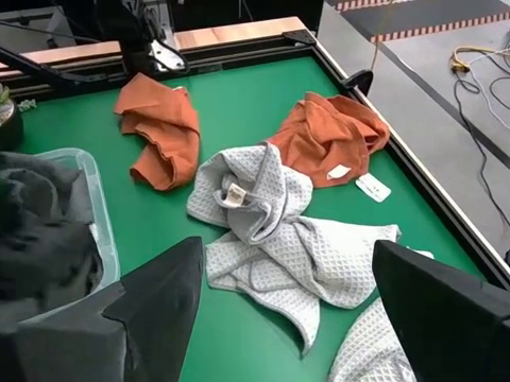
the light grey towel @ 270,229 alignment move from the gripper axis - 3 mm to the right, then 134 mm down.
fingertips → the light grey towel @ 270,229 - 313 mm.
